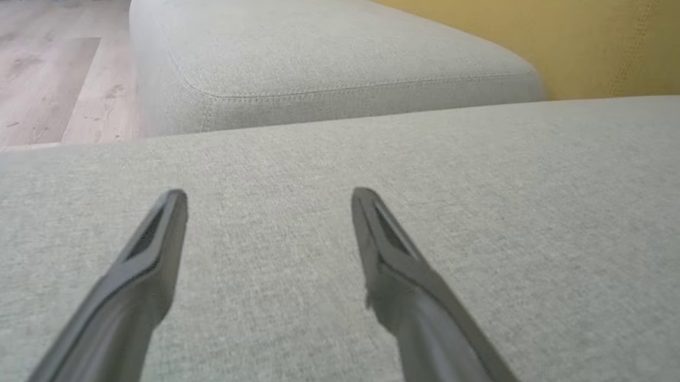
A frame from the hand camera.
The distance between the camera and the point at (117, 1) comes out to 2742 millimeters.
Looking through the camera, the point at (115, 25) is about 2047 millimeters away.
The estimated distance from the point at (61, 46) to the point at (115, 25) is 481 millimeters.
